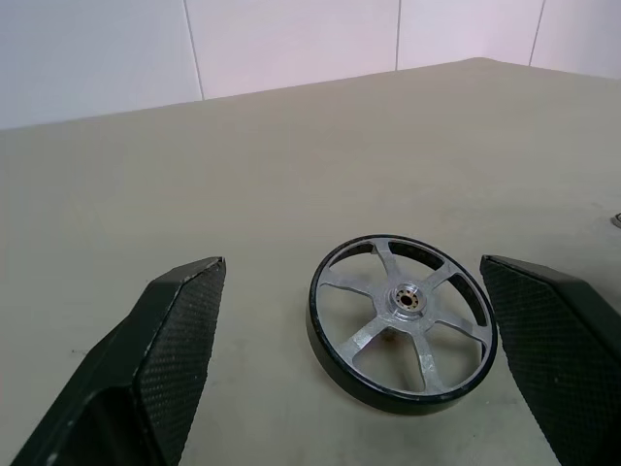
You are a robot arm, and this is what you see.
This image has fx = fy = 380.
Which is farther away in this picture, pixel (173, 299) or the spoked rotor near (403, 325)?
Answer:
the spoked rotor near (403, 325)
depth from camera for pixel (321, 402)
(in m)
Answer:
roughly 0.157 m
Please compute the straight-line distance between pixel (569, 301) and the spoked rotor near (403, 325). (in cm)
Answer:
roughly 8.6 cm
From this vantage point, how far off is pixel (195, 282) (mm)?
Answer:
roughly 80 mm
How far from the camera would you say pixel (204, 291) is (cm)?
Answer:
roughly 8.6 cm
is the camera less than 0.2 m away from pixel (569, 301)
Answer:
yes
